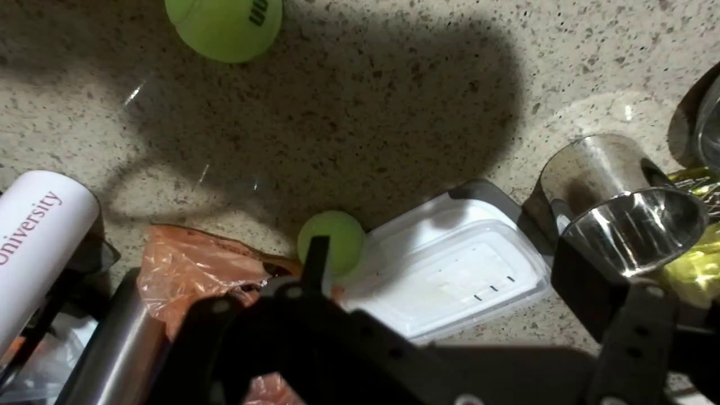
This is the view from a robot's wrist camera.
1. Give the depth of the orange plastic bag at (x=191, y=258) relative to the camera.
39.4cm
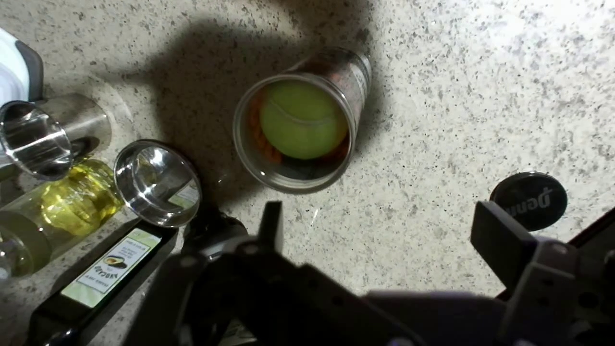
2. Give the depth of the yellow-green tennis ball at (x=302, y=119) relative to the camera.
22.7cm
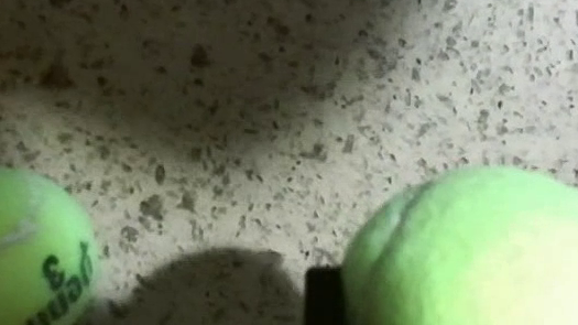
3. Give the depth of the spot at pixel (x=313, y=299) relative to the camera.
14.5cm
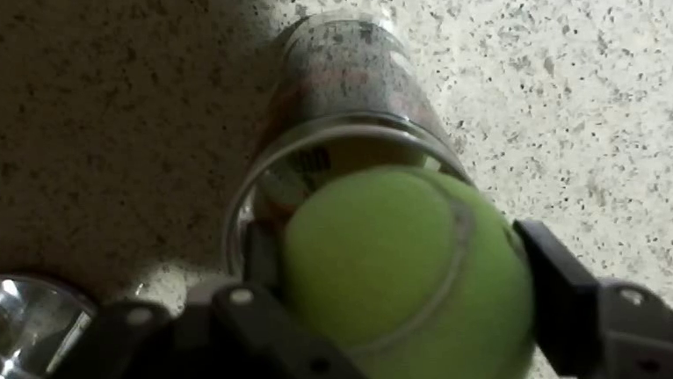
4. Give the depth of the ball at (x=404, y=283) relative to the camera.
14.8cm
